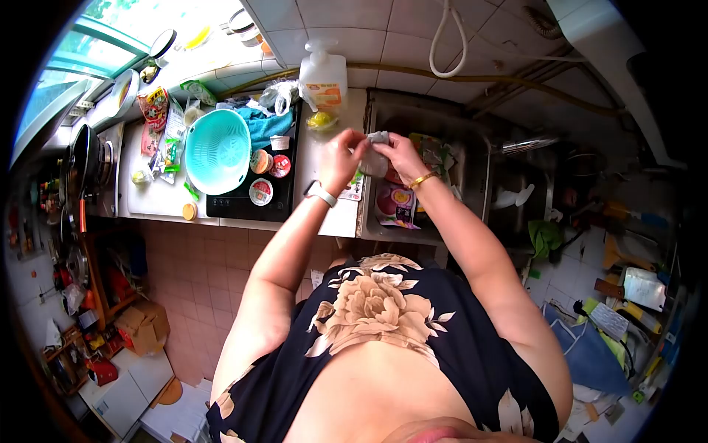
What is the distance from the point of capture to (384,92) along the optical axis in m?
0.57

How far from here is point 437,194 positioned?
38.4cm

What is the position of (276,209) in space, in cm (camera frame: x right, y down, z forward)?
(-20.8, -6.9, 60.1)

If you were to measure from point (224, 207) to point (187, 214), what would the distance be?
0.17 meters

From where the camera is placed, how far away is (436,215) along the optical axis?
1.309ft

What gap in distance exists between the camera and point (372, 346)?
241 mm

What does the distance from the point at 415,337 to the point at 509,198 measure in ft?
2.03

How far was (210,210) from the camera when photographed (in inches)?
23.97

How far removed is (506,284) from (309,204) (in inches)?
14.21

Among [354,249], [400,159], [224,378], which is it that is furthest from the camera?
[354,249]

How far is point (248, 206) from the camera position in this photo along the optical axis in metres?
0.60

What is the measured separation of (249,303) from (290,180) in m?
0.36

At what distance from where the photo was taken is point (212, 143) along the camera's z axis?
1.753 ft

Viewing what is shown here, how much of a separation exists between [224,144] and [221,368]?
0.59 m

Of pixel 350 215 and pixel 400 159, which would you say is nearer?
pixel 400 159

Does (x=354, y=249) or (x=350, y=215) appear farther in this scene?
(x=354, y=249)

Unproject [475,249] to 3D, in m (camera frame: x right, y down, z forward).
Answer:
(0.216, 0.026, 0.354)

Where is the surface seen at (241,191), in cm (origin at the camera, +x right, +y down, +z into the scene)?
(-30.4, -11.8, 56.3)

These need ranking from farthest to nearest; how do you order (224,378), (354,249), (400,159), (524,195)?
(354,249) > (524,195) > (400,159) > (224,378)

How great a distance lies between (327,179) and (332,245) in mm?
1083

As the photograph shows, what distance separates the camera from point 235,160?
1.861ft

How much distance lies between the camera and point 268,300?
31.6cm
